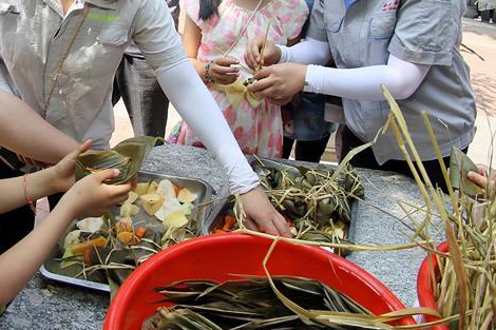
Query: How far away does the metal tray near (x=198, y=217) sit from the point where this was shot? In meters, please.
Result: 1.337 m
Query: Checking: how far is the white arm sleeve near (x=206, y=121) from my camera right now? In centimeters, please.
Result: 141.5 cm
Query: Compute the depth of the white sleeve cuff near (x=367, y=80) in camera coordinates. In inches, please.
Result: 57.4 in
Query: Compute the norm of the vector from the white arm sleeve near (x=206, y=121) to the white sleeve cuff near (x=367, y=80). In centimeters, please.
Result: 36.5 cm
